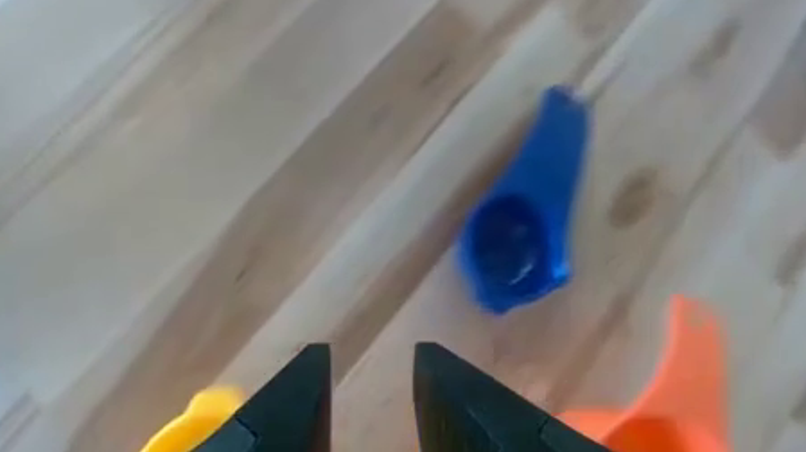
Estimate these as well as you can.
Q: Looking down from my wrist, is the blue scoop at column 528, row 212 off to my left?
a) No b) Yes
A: a) No
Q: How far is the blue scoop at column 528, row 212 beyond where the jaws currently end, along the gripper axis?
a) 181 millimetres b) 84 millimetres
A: a) 181 millimetres
